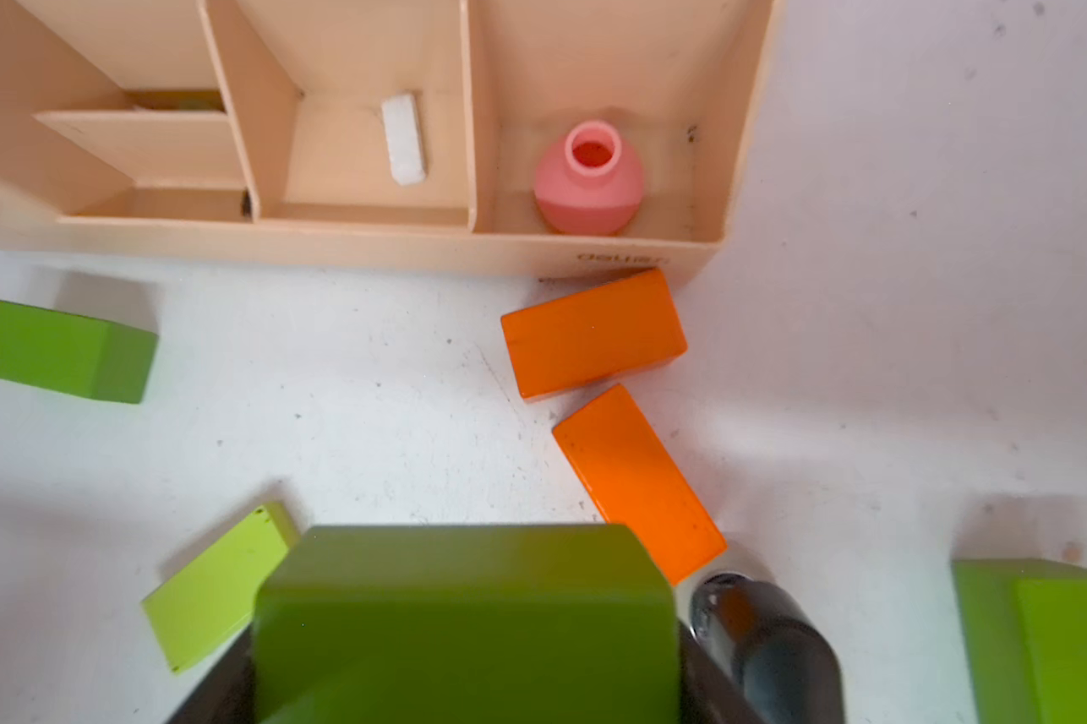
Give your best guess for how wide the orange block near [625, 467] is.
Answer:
2.8 cm.
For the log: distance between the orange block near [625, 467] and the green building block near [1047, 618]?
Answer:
12.6 cm.
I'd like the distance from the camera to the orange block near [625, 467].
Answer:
18.7 cm.
